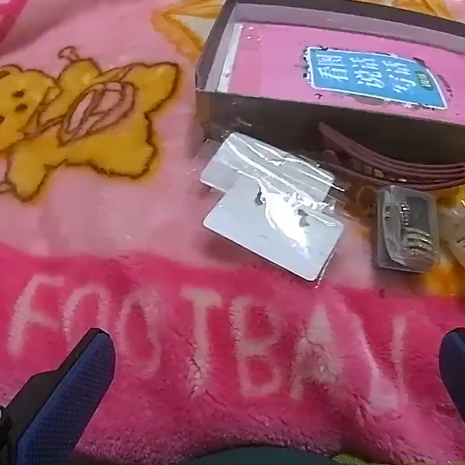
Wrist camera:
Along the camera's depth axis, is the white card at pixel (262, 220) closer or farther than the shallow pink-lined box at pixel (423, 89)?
closer

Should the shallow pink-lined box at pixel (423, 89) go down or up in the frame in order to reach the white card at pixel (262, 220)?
down

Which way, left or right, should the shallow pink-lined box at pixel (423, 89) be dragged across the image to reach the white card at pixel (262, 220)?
left

